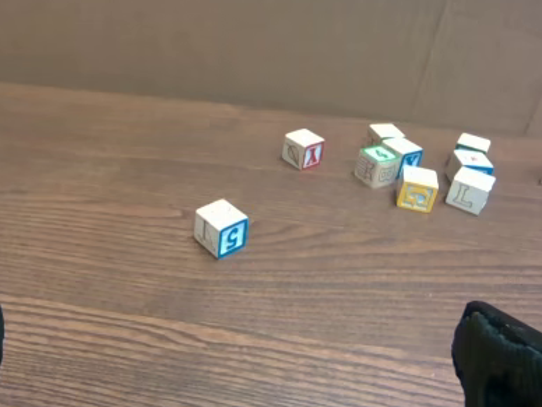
**Question:** After a 90-degree counterclockwise rotation of the image, is the pale cube seen at x=303, y=144 positioned below or above the white-sided cube seen at x=220, y=221?
**Answer:** above

**Question:** Name the side of the pale cube seen at x=303, y=144 where the white-sided cube seen at x=220, y=221 isn't, left or right.
**Answer:** right

**Question:** With a gradient filter shading the lower part of the frame, which of the white-sided cube seen at x=220, y=221 or the pale cube seen at x=303, y=144 receives heavier shading?
**Answer:** the white-sided cube

